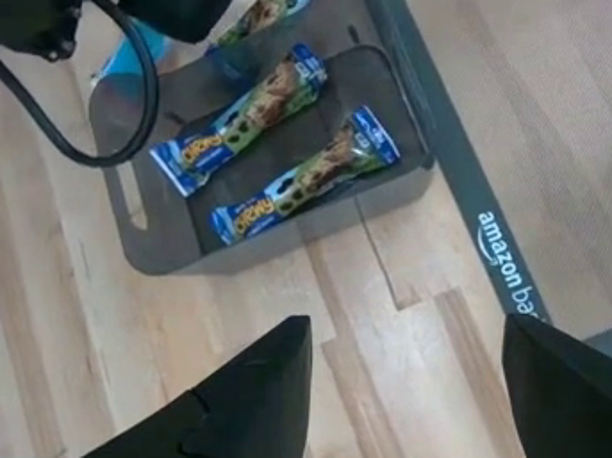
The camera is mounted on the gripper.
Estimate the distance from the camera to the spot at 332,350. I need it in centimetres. 38.3
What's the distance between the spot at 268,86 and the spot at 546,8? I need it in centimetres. 19.5
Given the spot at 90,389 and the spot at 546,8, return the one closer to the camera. spot at 546,8
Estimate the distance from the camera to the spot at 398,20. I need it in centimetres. 41.1
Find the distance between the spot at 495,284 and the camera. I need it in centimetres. 35.7
